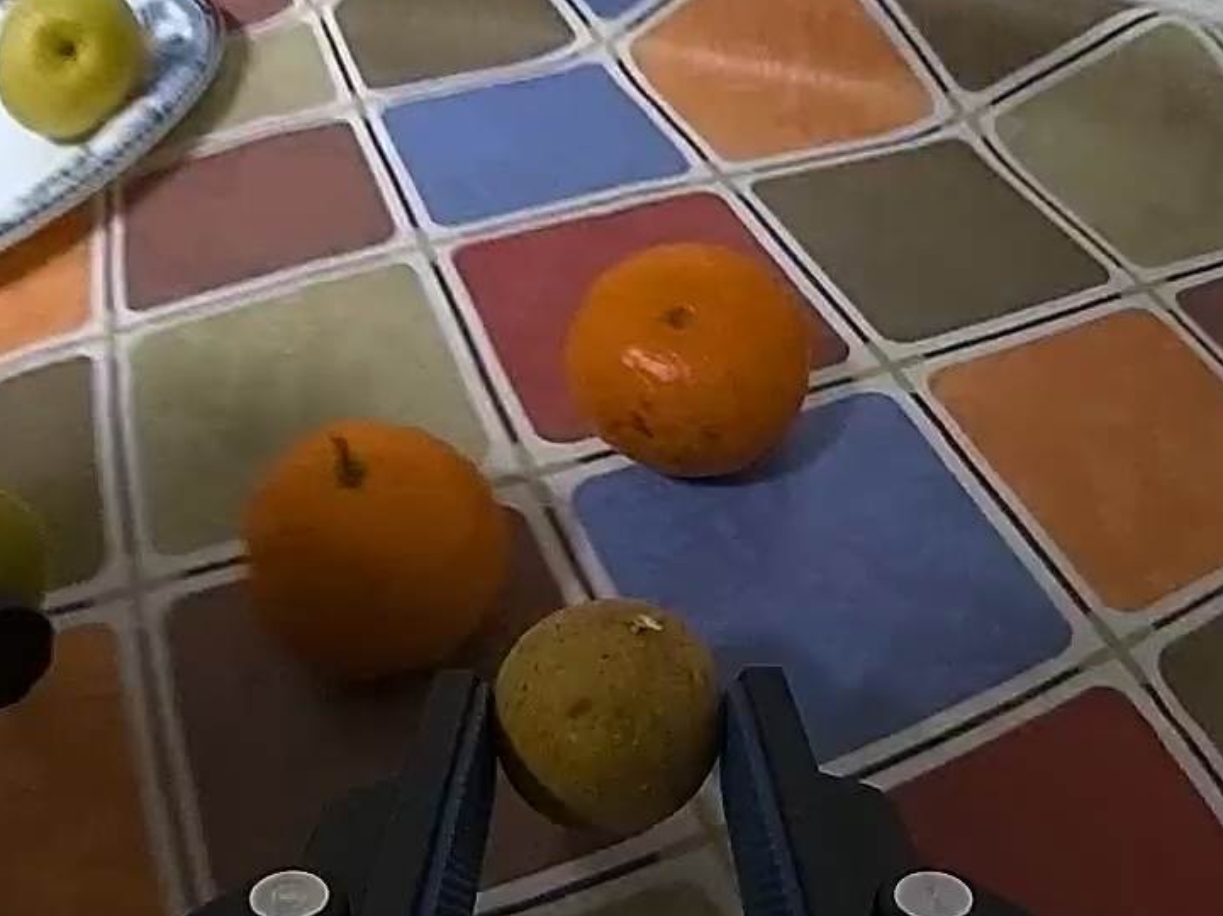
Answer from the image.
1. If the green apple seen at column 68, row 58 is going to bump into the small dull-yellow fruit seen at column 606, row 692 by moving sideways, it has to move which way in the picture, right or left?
Right
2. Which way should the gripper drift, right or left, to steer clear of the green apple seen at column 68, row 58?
Right
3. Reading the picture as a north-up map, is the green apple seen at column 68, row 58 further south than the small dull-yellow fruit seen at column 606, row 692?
No
